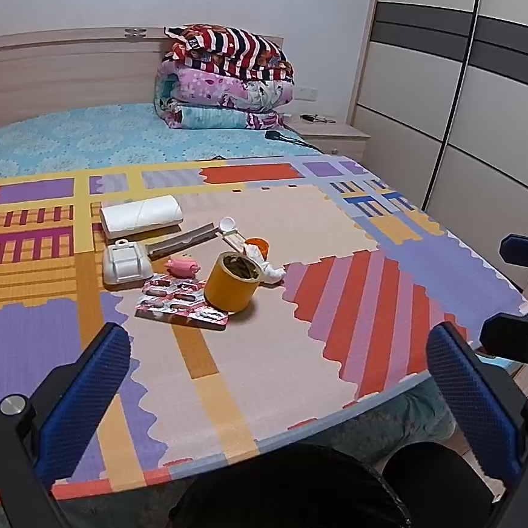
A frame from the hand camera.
Prompt: If this photo were mirrored left to right, would the white roll at pixel <153, 213> end up on the left half?
1) yes 2) no
Response: 2) no

Prompt: After mirroring the image left-to-right, is the white roll at pixel <153, 213> on the left or right side?
1) left 2) right
Response: 2) right

